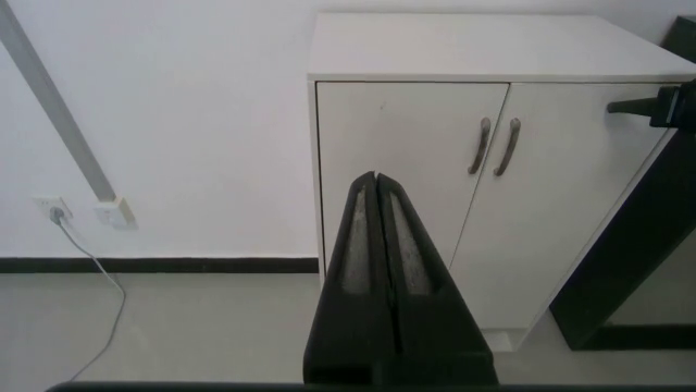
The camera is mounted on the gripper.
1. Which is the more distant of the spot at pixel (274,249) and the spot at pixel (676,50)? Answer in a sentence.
The spot at pixel (274,249) sits farther back.
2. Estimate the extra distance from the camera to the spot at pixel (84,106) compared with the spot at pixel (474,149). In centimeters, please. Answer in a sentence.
Depth difference is 22.2 centimetres.
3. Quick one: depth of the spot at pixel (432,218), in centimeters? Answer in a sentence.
That's 54.7 centimetres.
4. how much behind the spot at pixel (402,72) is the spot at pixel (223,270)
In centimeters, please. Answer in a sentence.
It's 63.0 centimetres deeper.
